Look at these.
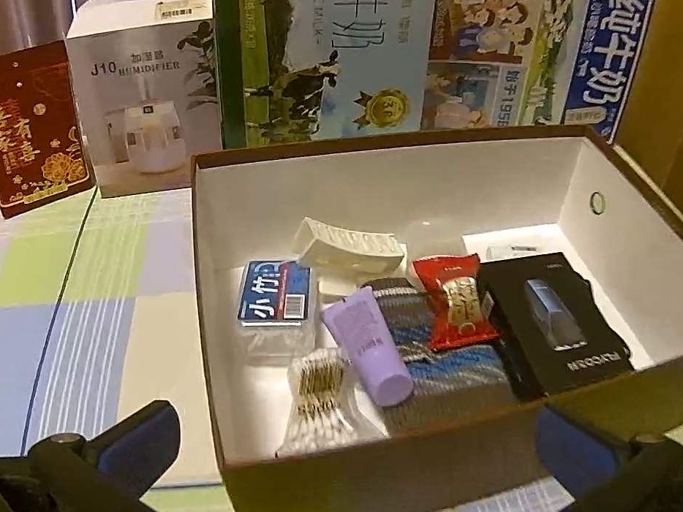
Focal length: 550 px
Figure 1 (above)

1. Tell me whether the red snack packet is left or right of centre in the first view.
Right.
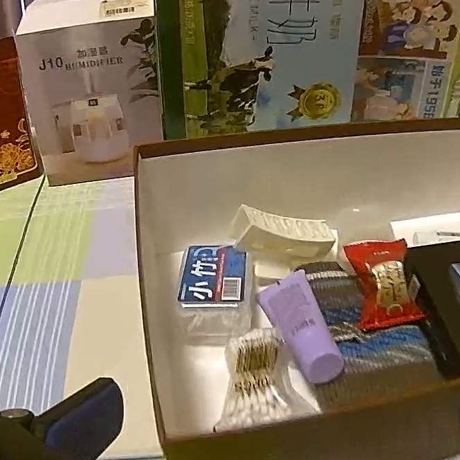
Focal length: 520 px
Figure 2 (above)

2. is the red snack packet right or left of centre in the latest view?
Right.
